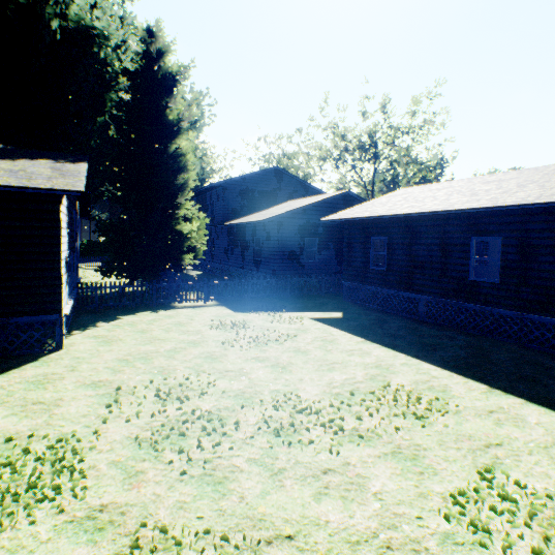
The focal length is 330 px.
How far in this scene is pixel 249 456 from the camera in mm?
5166

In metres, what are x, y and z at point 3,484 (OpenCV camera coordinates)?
(-3.64, 2.72, 4.36)

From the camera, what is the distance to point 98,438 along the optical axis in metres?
5.36

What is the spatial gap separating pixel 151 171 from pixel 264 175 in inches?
549

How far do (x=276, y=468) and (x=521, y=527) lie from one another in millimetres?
2957

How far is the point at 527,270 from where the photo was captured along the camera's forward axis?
36.2ft

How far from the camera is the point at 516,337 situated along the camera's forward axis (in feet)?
37.8

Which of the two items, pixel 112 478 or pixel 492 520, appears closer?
pixel 492 520

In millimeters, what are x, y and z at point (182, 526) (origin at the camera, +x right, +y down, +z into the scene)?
(-1099, 2834, 3884)

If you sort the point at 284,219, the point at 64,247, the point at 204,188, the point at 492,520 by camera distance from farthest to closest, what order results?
the point at 204,188 → the point at 284,219 → the point at 64,247 → the point at 492,520

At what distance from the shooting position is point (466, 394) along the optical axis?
7608mm

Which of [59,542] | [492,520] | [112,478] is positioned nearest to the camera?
[59,542]

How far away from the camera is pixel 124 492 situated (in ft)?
14.2

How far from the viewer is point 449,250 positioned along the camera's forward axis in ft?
43.6

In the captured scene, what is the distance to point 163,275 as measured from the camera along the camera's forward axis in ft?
66.8

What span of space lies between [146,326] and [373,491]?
10.0 metres

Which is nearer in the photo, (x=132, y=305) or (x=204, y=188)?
(x=132, y=305)

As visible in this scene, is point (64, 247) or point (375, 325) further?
point (375, 325)

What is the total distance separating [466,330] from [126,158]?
61.2 ft

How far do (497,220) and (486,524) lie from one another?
10.4 meters

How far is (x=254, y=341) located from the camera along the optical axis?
1084cm

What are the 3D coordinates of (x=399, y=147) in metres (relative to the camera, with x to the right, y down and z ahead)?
(15.63, -16.94, 42.67)

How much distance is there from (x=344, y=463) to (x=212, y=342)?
6.36 metres
